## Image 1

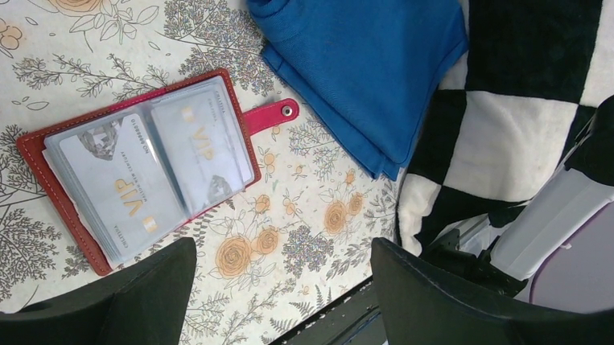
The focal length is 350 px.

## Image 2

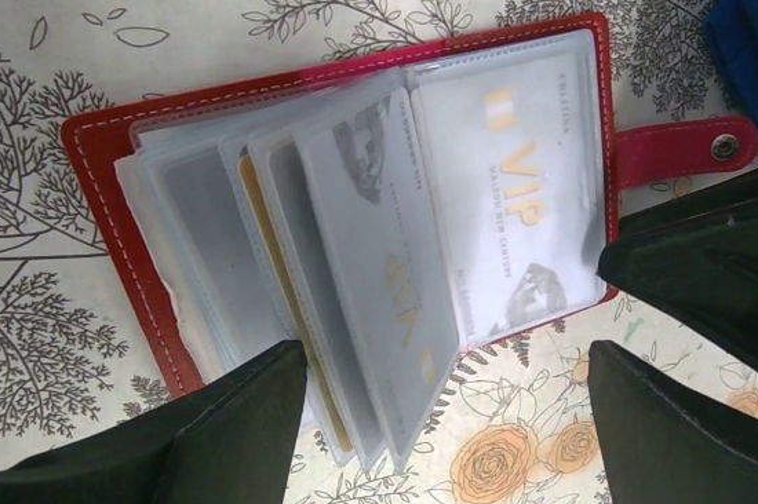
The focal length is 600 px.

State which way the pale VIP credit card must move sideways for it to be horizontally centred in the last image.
left
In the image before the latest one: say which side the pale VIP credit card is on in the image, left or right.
left
